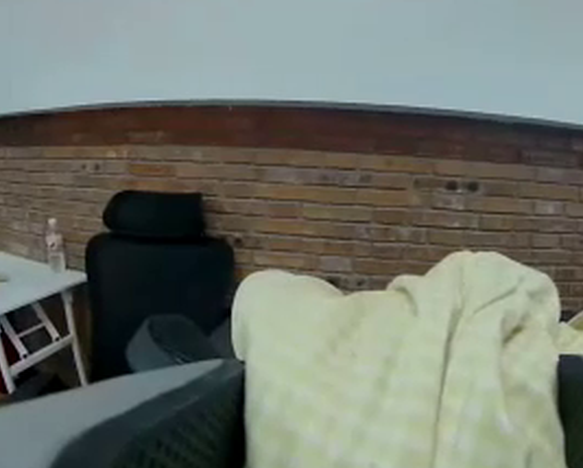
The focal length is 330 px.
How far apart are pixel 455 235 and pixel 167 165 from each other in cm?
107.9

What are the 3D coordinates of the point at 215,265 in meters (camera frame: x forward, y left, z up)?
(1.176, 0.261, -0.107)

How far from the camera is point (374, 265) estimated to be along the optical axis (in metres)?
1.10

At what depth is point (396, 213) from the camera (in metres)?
1.05

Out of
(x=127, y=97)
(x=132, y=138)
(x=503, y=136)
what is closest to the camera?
(x=503, y=136)

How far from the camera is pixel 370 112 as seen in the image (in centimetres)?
101.5

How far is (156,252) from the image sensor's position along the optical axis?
46.00 inches

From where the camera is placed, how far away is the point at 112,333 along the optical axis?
3.959ft

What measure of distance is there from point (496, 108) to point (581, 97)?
1.010 feet

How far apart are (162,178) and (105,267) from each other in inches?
14.89

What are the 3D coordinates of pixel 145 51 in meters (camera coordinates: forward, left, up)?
(1.115, 0.556, 0.624)

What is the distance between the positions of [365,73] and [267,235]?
63.4 centimetres

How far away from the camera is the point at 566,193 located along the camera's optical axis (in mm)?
858

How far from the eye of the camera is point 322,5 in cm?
90.8

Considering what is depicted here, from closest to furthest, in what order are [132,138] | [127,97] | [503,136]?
[503,136], [127,97], [132,138]

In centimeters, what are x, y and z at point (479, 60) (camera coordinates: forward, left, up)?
(79.6, -53.4, 53.3)

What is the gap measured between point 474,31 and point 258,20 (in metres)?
0.69

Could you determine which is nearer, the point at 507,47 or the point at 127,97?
the point at 507,47

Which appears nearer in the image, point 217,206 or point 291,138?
point 291,138

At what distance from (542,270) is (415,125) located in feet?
2.27

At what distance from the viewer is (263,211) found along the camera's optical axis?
3.894 ft

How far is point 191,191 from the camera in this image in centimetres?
126.1
